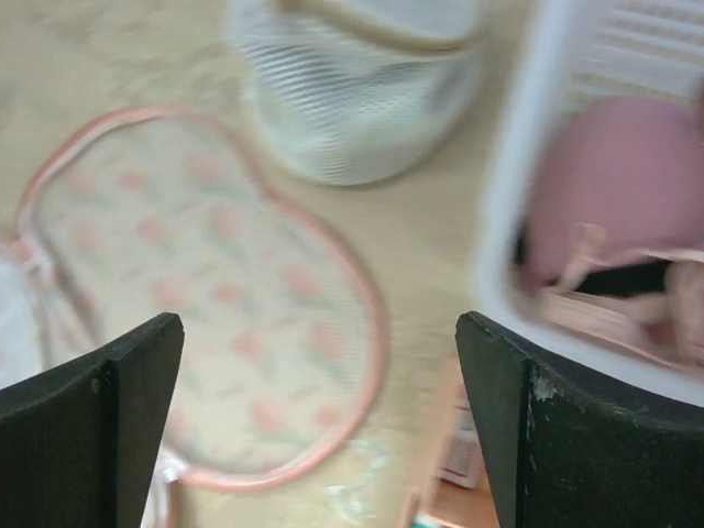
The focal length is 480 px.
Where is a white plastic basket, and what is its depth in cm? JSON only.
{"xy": [611, 46], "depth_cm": 33.1}
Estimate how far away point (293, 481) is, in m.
0.34
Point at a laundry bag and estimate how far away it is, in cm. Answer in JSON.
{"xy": [361, 88], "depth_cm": 27.7}
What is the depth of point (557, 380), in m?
0.09
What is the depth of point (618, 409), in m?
0.07
